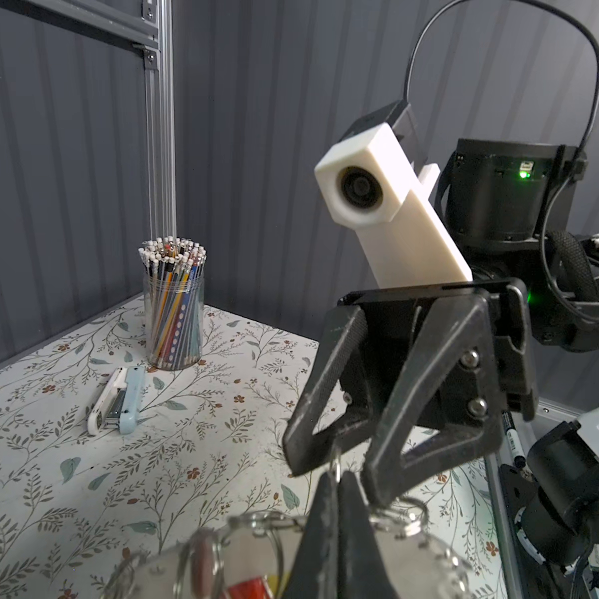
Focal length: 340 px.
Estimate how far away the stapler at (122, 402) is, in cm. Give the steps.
Physical span ≈ 5.3 cm
Opposite edges: (99, 397), (139, 406)
Span in pixels = √((139 − 99)² + (406 − 397)²) = 41 px
Distance = focal length × physical span / span in pixels = 340 × 5.3 / 41 = 44.0 cm
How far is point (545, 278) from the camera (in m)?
0.23
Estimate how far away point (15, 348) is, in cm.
52.7
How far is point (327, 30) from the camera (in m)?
0.54
